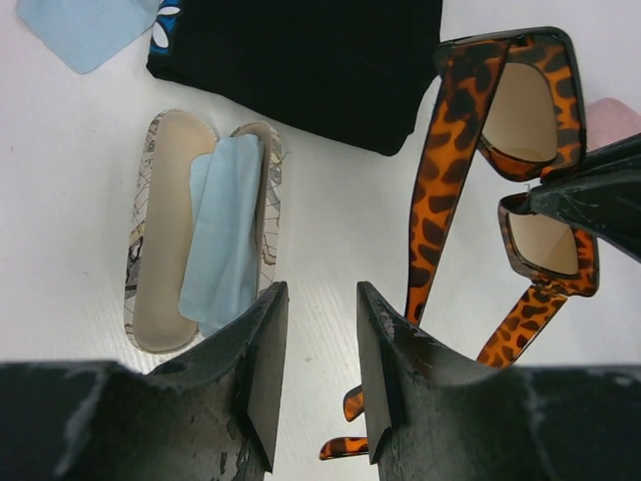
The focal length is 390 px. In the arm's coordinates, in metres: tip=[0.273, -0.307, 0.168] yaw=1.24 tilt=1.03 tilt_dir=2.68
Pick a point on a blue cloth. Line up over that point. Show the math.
Blue cloth: pixel (221, 275)
Where the gripper would land: (281, 293)
Error right in the picture ≈ -0.043 m
Error up in the picture ≈ 0.013 m
Picture right, in the arm's axes = (cos(yaw), sin(yaw)) = (cos(1.24), sin(1.24)) = (0.325, 0.946)
Picture up, in the arm's axes = (-sin(yaw), cos(yaw)) = (-0.946, 0.325)
Move = error right × picture right + error up × picture up = -0.043 × (0.325, 0.946) + 0.013 × (-0.946, 0.325) = (-0.026, -0.036) m
New position = tip + move = (0.273, -0.307) + (-0.026, -0.036) = (0.247, -0.343) m
Length of the move = √((-0.026)² + (-0.036)²) = 0.044 m
Lined up to begin with (within 0.02 m)? 0.044 ≥ 0.02, so no
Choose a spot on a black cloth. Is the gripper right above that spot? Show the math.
Black cloth: pixel (342, 70)
Where the gripper would land: (281, 293)
Error right in the picture ≈ 0.043 m
Error up in the picture ≈ 0.171 m
Picture right, in the arm's axes = (cos(yaw), sin(yaw)) = (cos(1.24), sin(1.24)) = (0.325, 0.946)
Picture up, in the arm's axes = (-sin(yaw), cos(yaw)) = (-0.946, 0.325)
Move = error right × picture right + error up × picture up = 0.043 × (0.325, 0.946) + 0.171 × (-0.946, 0.325) = (-0.148, 0.096) m
New position = tip + move = (0.273, -0.307) + (-0.148, 0.096) = (0.125, -0.211) m
Length of the move = √((-0.148)² + 0.096²) = 0.176 m
Lined up (within 0.02 m)? 0.176 ≥ 0.02, so no
